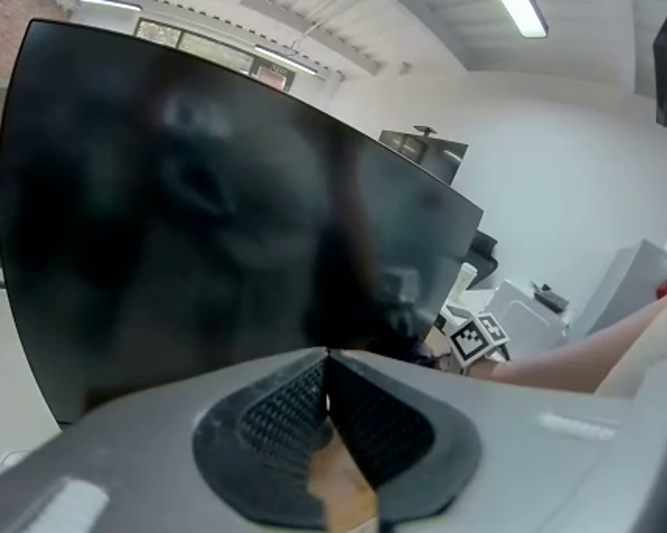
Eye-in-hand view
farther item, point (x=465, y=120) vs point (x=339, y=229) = point (x=465, y=120)
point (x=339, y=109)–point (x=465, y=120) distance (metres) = 2.76
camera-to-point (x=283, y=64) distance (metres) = 3.73
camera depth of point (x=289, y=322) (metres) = 0.25
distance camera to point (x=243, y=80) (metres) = 0.13
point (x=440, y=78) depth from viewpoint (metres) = 2.18
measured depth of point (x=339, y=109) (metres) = 3.90
